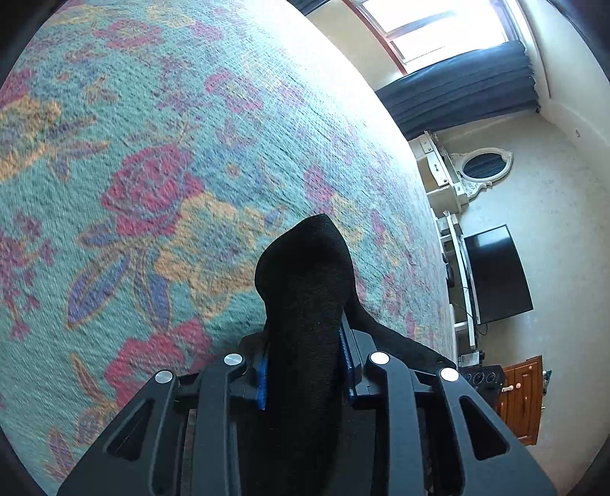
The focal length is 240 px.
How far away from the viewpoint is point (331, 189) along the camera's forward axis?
34.0 cm

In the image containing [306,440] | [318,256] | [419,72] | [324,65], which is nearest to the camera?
[306,440]

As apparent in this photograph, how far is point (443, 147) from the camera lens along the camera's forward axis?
2.712 meters

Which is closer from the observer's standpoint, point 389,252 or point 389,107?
point 389,252

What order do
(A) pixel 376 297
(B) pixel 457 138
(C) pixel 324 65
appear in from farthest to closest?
1. (B) pixel 457 138
2. (C) pixel 324 65
3. (A) pixel 376 297

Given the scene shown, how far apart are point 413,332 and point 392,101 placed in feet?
9.822

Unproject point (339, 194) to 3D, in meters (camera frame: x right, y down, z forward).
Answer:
(0.054, -0.099, 0.359)

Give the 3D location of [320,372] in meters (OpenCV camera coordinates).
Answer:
(0.006, 0.044, 0.083)

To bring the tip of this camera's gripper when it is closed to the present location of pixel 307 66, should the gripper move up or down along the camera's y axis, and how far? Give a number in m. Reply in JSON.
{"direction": "up", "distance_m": 0.546}

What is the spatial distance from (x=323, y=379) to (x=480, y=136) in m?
3.822

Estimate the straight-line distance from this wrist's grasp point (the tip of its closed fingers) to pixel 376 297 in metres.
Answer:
0.272

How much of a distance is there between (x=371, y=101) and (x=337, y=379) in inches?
49.42

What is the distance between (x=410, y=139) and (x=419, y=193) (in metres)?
2.359

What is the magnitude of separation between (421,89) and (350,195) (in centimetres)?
296.3

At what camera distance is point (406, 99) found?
2277mm

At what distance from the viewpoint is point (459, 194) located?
2171mm

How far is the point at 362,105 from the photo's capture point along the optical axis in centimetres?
76.0

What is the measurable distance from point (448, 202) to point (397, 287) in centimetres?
231.9

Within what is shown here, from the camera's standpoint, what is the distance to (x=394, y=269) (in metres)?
0.470

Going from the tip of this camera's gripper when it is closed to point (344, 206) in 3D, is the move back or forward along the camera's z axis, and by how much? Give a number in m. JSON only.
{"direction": "forward", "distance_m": 0.231}

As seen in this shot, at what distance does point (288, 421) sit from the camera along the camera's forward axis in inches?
2.92

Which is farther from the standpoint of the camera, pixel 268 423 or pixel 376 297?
pixel 376 297

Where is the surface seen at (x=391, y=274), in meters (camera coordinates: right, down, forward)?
(0.175, 0.034, 0.451)

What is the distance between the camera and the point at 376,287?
0.383 m

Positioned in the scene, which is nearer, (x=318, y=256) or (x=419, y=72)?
(x=318, y=256)

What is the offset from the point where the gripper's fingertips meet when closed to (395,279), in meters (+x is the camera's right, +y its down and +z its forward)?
(0.187, 0.010, 0.329)

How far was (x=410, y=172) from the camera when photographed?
1.035 m
